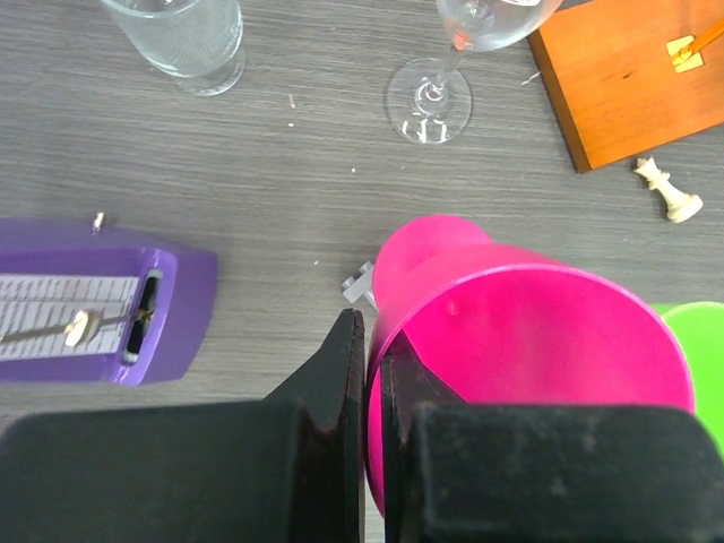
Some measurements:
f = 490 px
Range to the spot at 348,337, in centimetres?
12.2 cm
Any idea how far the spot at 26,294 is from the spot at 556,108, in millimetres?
353 mm
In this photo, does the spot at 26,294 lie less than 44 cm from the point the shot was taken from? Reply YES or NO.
YES
